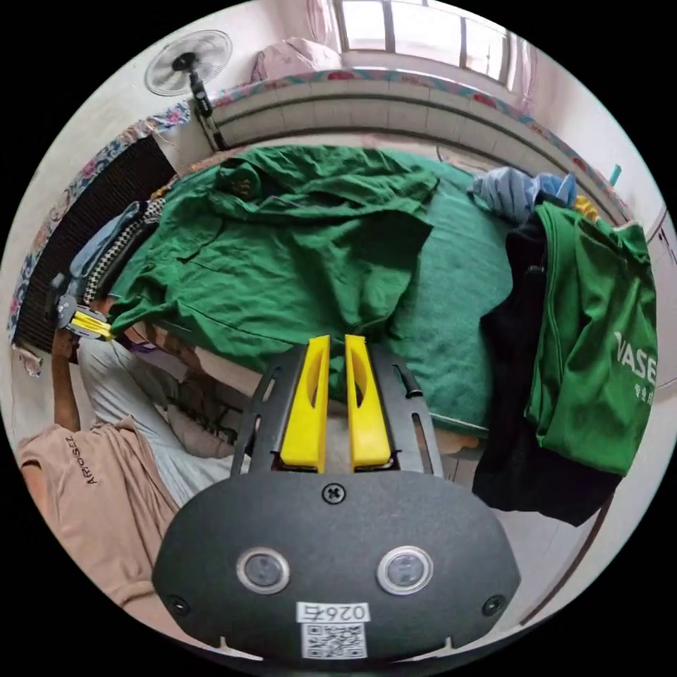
I want to know how far the spot at (403, 240) is from the camera. Reply in plain English.
That's 32.9 cm.
Say the depth of the spot at (437, 333). Reply in plain English.
Looks like 30.7 cm.
Estimate the distance from the camera to the spot at (184, 319). Reply in plain English.
Roughly 31.7 cm from the viewpoint.
